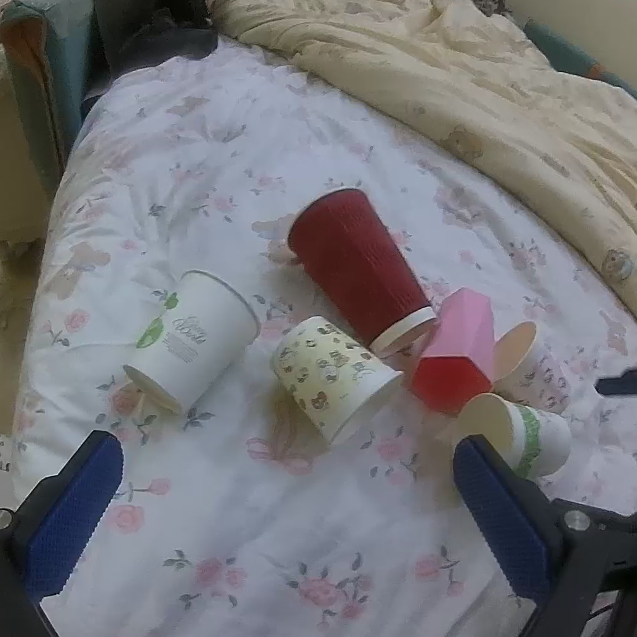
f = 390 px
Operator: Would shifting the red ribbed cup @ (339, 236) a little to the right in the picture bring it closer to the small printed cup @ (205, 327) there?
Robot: No.
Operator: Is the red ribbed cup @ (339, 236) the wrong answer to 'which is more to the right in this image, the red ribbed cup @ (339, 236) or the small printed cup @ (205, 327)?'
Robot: No.
